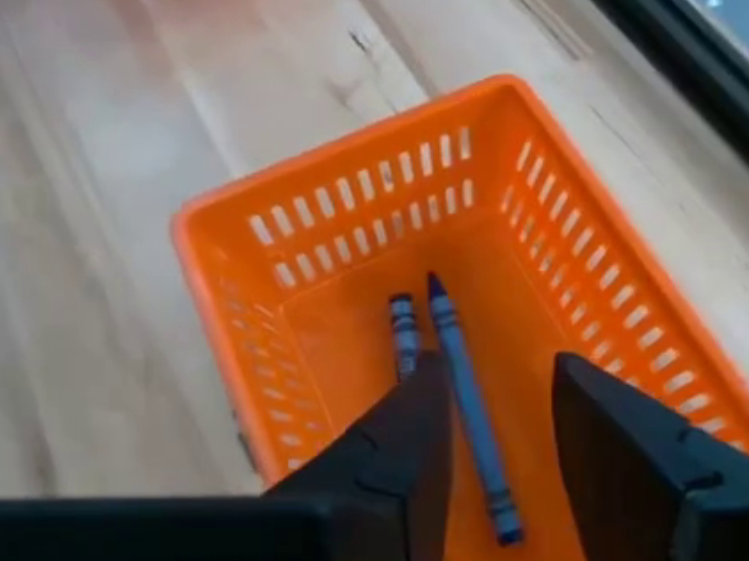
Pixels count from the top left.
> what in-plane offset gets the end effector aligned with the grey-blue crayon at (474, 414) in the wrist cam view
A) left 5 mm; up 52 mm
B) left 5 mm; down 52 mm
B) left 5 mm; down 52 mm
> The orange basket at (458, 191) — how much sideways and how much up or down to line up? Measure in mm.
left 10 mm; up 13 mm
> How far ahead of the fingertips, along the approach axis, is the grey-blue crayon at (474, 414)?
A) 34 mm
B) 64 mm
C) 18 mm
B) 64 mm
